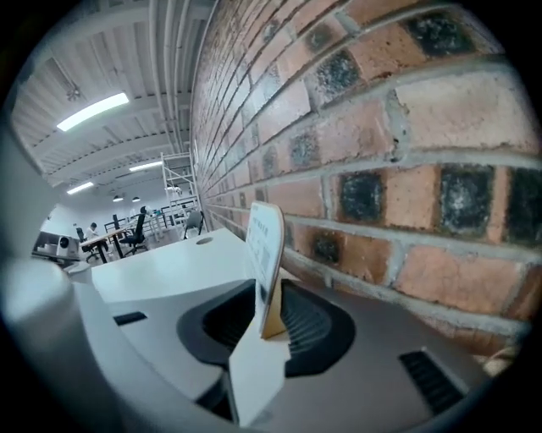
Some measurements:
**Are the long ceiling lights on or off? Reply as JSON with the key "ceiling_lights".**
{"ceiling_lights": "on"}

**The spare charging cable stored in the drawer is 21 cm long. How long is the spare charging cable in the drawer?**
The spare charging cable is 21 cm long.

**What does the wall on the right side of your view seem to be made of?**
Bricks and mortar

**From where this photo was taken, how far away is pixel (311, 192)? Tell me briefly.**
Estimated at 14.6 centimetres.

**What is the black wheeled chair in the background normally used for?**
It is normally used for sitting on, such as when working at a desk.

